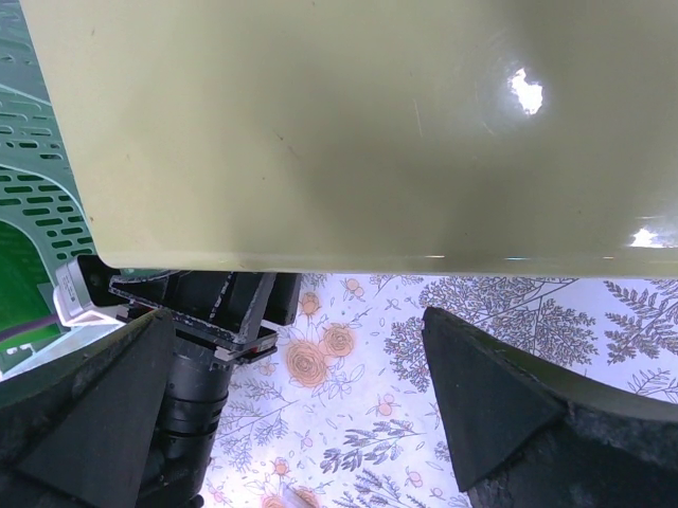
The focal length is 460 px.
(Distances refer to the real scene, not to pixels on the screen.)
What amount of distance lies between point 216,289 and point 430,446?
0.712 feet

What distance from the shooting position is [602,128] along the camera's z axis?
128 mm

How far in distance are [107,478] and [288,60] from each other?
0.440 ft

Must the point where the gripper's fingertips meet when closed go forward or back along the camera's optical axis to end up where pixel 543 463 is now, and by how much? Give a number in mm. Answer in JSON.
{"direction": "back", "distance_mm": 71}

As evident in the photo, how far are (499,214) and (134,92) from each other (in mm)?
149

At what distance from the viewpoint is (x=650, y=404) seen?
0.237ft

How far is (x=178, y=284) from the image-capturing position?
0.284 metres

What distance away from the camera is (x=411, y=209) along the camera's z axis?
0.157 meters

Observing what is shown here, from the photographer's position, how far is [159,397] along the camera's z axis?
12.9 cm

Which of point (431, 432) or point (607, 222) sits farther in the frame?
point (431, 432)

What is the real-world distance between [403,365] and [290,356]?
0.104 meters

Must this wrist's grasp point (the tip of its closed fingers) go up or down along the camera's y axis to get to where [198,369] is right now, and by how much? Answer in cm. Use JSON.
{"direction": "down", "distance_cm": 5.4}

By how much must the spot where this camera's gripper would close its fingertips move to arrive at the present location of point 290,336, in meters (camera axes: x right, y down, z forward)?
(-0.030, 0.053, 0.257)

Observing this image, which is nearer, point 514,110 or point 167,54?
point 514,110

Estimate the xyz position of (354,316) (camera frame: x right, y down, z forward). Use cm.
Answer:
(1.1, 5.2, 37.6)

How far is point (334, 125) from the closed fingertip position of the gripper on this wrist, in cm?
6.6

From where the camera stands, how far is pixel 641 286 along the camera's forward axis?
29.4 cm

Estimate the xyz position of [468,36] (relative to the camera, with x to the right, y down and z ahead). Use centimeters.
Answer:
(3.6, -6.1, 13.2)

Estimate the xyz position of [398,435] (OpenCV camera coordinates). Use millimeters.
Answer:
(48, 149, 379)

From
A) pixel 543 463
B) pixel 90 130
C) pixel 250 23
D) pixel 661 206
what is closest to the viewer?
pixel 543 463

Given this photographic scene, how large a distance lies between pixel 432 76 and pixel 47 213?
1.268 feet

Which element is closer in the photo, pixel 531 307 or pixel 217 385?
pixel 217 385

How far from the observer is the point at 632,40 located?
0.119m

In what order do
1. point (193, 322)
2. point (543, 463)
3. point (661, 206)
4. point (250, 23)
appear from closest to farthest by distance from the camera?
point (543, 463), point (661, 206), point (250, 23), point (193, 322)

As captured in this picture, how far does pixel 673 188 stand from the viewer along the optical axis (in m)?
0.127

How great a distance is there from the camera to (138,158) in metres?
0.194

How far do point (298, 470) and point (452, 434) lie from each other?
13.91 inches
